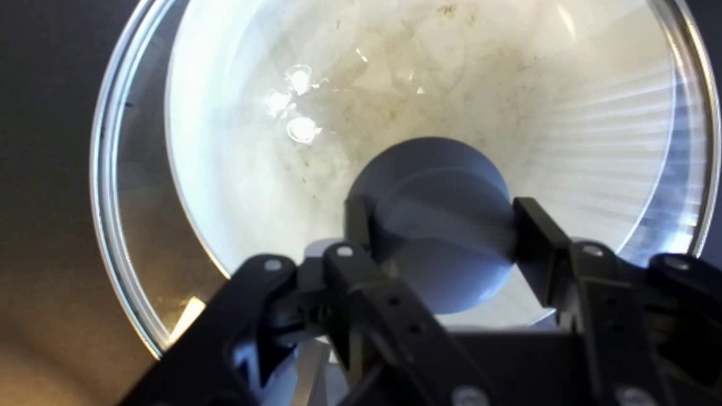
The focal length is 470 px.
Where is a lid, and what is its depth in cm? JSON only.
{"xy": [299, 59], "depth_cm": 29.4}
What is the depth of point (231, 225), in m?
0.308
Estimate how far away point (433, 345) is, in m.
0.083
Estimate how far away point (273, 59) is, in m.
0.293
